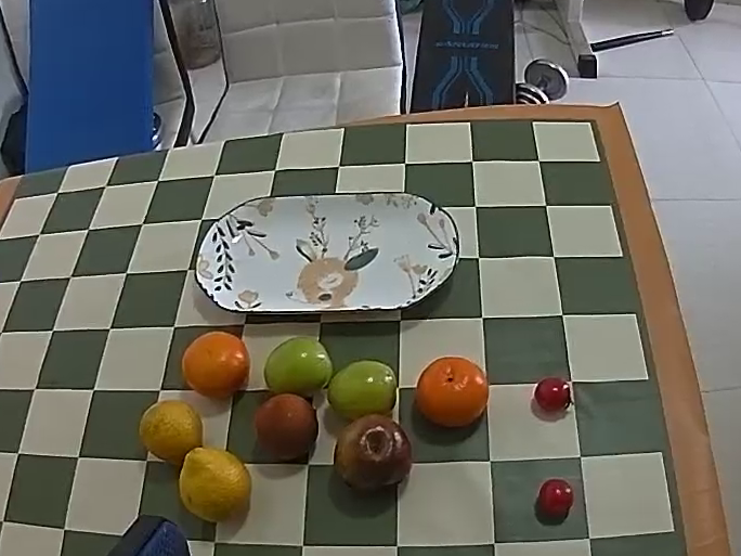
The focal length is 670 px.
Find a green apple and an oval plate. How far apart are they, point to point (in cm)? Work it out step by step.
Green apple: pixel (364, 388), depth ~ 56.5 cm
Oval plate: pixel (286, 251), depth ~ 69.5 cm
Gap in the image plane ~ 17.0 cm
Depth gap = 69.5 - 56.5 = 13.0 cm
Distance = sqrt(gap in the image plane**2 + depth gap**2) = sqrt(17.0**2 + 13.0**2) = 21.4 cm
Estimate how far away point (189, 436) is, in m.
0.547
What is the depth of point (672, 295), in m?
0.673
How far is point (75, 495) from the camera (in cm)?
54.4
